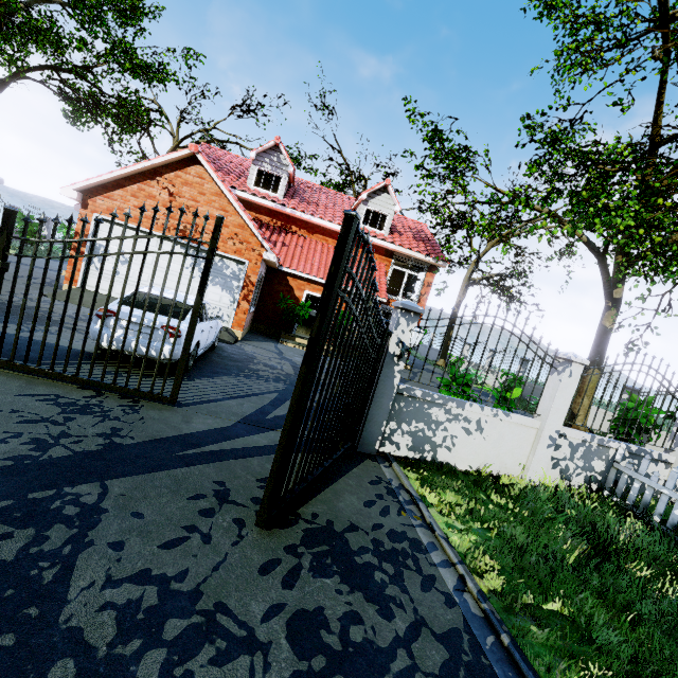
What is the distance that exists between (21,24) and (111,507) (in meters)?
21.1

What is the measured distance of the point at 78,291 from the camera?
11.1 meters

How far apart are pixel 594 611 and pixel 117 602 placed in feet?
13.7

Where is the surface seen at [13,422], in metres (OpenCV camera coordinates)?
(-3.51, 0.90, 3.66)

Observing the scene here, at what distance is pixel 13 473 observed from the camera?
2938mm

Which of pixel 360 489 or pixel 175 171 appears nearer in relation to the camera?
pixel 360 489

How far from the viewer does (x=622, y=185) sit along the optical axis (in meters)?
8.68

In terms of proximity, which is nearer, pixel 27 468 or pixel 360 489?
pixel 27 468

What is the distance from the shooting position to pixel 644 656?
9.35ft

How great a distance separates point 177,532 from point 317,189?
2158cm

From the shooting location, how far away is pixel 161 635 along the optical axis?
2.03 m

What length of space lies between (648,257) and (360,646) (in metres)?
12.7

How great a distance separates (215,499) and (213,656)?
4.89ft

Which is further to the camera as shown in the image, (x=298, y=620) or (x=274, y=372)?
(x=274, y=372)

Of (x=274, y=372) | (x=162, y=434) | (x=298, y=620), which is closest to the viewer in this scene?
(x=298, y=620)

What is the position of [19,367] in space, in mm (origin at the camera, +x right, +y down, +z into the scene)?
(-4457, 392, 4730)

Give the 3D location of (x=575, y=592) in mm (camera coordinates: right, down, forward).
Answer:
(2488, 2666, 3562)

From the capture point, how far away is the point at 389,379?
559cm

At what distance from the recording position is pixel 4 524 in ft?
7.97

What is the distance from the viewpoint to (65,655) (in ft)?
5.88

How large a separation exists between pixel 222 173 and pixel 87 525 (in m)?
18.7

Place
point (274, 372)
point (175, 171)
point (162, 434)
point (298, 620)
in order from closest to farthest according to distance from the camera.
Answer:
point (298, 620) → point (162, 434) → point (274, 372) → point (175, 171)

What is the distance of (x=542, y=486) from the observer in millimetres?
5816
